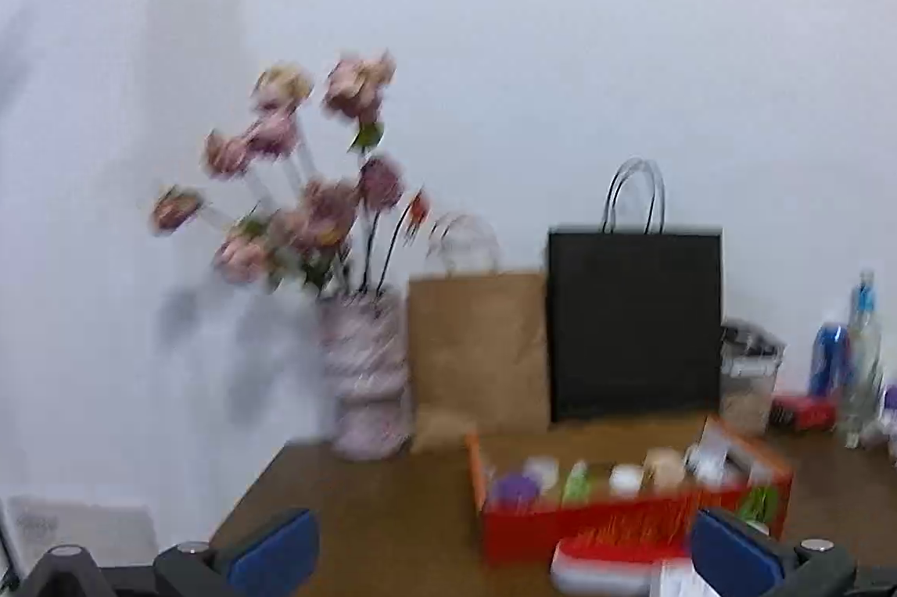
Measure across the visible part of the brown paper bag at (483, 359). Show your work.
Physical size ≈ 20.9 cm
Edges: (410, 363), (546, 357)
Apparent size = √((546 − 410)² + (363 − 357)²) = 136 px
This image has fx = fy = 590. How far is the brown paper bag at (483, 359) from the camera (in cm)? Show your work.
Distance from the camera = focal length × physical size / apparent size = 590 × 20.9 / 136 = 90.7 cm
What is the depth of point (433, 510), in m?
0.679
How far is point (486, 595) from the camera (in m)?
0.503
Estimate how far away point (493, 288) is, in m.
0.867
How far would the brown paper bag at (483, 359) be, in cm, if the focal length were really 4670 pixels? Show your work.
Distance from the camera = focal length × physical size / apparent size = 4670 × 20.9 / 136 = 717.7 cm
